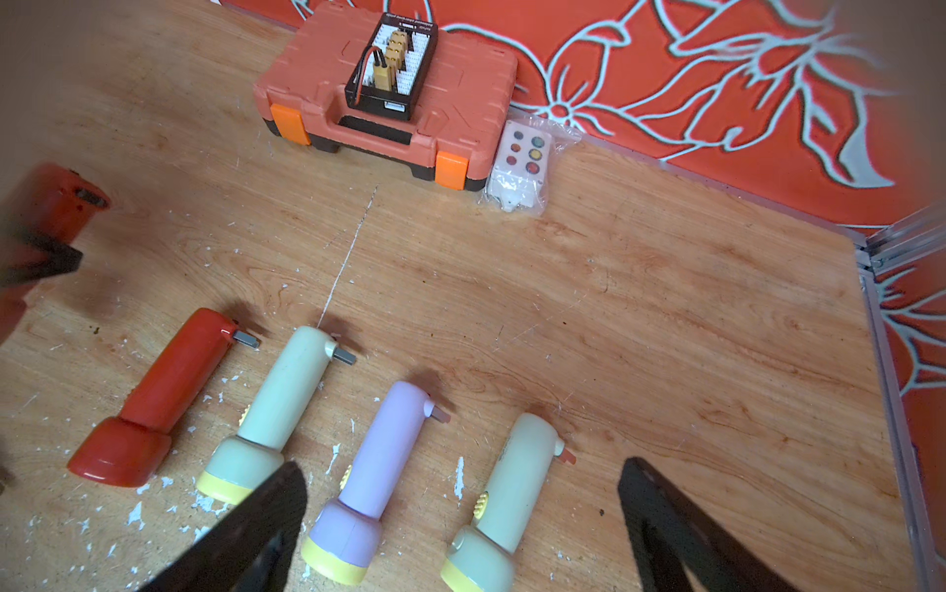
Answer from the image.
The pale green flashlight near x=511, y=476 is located 17.2 cm from the end effector's fingertips.
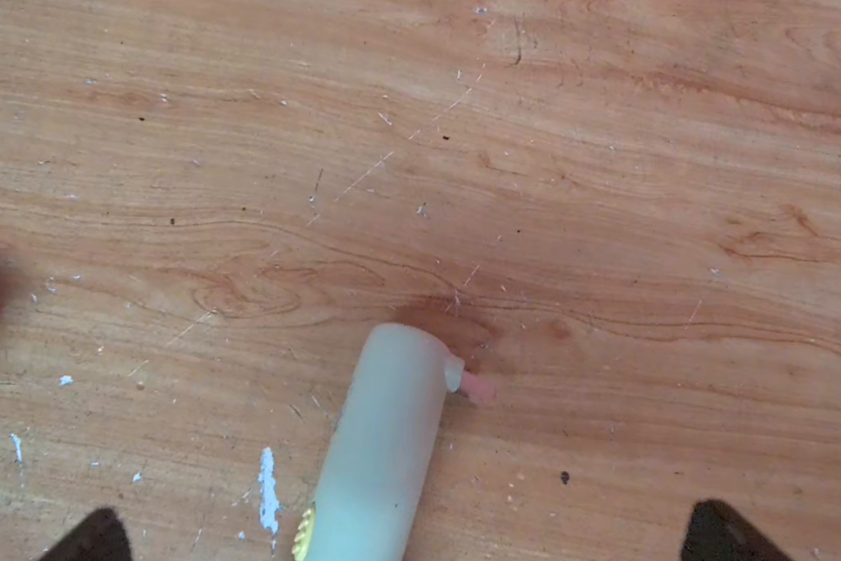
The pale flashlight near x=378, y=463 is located 11.5 cm from the end effector's fingertips.
